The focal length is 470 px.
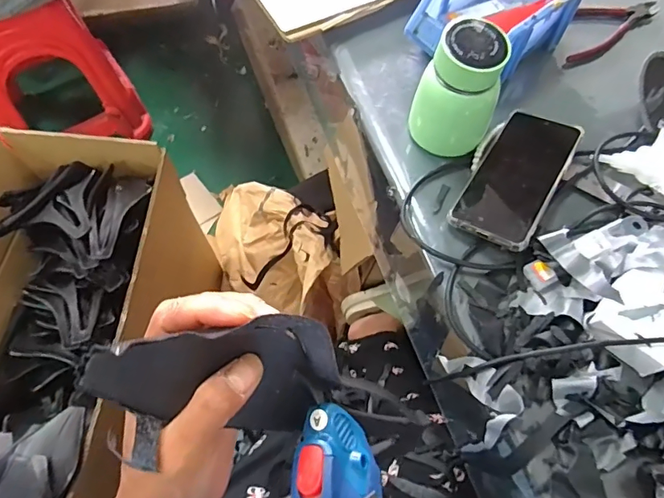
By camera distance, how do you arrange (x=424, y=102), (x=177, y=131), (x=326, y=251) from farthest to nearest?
(x=177, y=131)
(x=326, y=251)
(x=424, y=102)

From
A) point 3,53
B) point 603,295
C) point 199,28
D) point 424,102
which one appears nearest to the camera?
point 603,295

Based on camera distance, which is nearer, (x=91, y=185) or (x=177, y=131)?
(x=91, y=185)

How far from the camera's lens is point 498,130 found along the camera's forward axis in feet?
1.676

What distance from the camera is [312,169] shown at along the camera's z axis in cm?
129.3

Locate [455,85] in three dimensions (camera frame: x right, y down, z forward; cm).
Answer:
(11.3, -15.0, 43.2)

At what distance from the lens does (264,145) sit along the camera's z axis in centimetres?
153.0

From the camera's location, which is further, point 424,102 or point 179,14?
point 179,14

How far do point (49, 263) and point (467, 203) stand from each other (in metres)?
0.699

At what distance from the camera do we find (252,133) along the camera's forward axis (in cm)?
156.4

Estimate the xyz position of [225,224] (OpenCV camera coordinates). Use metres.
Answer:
(-0.297, -0.068, 1.315)

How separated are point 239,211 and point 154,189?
427 mm

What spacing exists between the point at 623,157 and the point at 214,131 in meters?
1.329

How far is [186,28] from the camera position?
1743 millimetres

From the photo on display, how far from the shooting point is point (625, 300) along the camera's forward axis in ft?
1.359

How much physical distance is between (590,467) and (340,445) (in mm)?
251

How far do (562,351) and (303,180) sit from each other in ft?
3.192

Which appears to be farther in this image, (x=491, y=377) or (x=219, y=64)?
(x=219, y=64)

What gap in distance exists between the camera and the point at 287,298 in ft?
3.852

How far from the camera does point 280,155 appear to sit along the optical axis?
1.496 meters

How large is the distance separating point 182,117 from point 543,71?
1.276 metres

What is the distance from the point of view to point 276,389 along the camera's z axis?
0.793 ft

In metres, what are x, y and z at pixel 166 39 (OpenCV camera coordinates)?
(-0.612, -0.776, 1.751)
